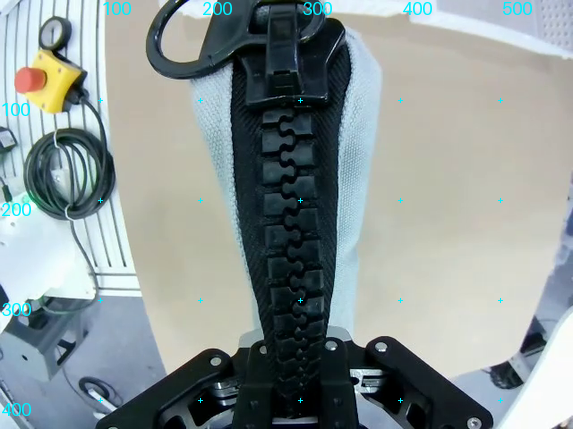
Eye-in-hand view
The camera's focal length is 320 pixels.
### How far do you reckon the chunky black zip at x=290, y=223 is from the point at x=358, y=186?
They're about 34 mm apart.

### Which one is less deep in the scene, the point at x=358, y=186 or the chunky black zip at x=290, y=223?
The closer one is the chunky black zip at x=290, y=223.

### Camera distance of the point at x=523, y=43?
That's 268 mm.

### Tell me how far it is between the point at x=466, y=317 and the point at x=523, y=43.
Around 379 mm.

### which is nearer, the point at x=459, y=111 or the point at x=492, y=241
That would be the point at x=459, y=111.

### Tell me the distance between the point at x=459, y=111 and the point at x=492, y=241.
The distance is about 178 mm.

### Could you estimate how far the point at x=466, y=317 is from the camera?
Its depth is about 409 mm.

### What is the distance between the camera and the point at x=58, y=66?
Roughly 335 mm.

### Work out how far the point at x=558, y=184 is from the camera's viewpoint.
Roughly 338 mm.

